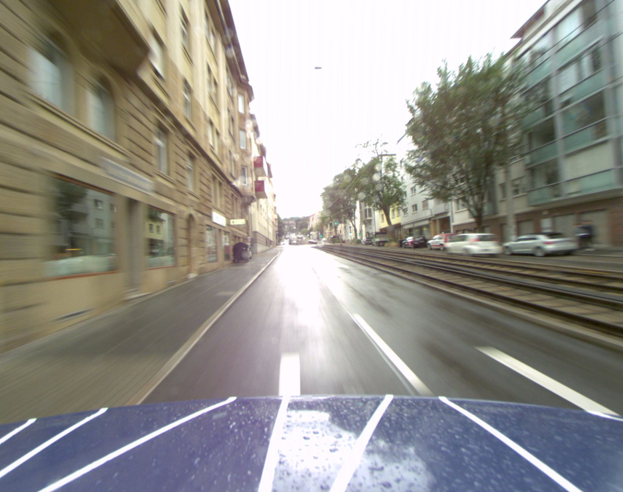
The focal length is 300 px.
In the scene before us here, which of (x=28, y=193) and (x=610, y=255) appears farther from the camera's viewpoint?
(x=610, y=255)

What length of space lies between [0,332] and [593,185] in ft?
87.6

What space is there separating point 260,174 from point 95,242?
108 ft

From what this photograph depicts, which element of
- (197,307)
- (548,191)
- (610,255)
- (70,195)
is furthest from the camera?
(548,191)

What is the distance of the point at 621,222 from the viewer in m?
18.9

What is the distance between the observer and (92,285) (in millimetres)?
6065

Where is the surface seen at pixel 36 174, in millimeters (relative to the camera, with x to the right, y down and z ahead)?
(-4699, -1218, 4774)

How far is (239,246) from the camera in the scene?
68.9 feet

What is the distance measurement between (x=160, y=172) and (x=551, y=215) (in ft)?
85.4

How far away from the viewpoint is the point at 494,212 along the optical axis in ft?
95.9

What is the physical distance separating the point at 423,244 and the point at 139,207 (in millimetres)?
32951

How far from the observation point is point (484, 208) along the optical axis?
25.2 m

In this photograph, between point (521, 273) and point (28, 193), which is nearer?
point (28, 193)

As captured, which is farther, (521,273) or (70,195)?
(521,273)

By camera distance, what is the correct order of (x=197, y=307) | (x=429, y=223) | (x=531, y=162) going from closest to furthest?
(x=197, y=307), (x=531, y=162), (x=429, y=223)

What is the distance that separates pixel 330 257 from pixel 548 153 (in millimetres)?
17526

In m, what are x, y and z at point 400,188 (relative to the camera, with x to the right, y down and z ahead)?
(11.71, -7.73, 42.34)

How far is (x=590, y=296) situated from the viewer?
850cm

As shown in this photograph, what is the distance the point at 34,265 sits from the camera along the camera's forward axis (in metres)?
4.68

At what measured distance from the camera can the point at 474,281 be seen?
11.3 meters

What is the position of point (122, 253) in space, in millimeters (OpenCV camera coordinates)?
(-4785, 180, 7263)

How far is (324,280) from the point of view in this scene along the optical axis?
12978 mm

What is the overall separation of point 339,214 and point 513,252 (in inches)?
2111
